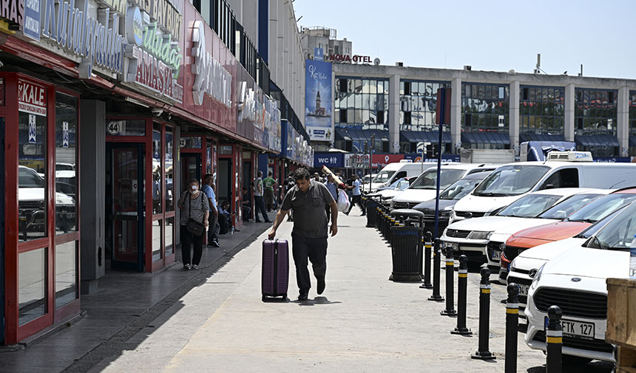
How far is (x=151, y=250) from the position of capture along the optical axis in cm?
1445

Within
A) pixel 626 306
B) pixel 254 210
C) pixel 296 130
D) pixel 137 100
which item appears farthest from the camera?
pixel 296 130

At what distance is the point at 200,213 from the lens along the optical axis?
15.0 m

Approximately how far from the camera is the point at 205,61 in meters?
16.6

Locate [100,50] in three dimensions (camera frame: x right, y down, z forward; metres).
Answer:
(-2.29, -1.44, 9.16)

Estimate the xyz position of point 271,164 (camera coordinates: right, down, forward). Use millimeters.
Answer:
(-2588, -1223, 47844)

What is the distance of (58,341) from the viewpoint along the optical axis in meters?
8.67

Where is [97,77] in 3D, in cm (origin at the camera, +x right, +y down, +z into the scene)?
(-235, -117, 927)

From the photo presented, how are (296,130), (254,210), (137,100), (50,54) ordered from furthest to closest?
(296,130)
(254,210)
(137,100)
(50,54)

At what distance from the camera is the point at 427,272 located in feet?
43.5

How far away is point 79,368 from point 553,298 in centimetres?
415

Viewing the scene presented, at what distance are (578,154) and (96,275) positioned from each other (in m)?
20.9

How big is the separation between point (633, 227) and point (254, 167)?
1030 inches

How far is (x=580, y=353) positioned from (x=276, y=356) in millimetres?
2713

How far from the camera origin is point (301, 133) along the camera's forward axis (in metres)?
67.1

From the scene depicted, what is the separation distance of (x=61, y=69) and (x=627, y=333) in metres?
5.45

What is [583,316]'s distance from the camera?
23.4 ft

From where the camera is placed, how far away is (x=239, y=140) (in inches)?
1000

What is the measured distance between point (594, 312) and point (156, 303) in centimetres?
618

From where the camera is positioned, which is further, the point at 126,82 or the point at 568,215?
the point at 568,215

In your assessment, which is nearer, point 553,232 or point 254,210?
point 553,232

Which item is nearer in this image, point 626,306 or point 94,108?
point 626,306

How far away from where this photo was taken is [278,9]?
52.4m
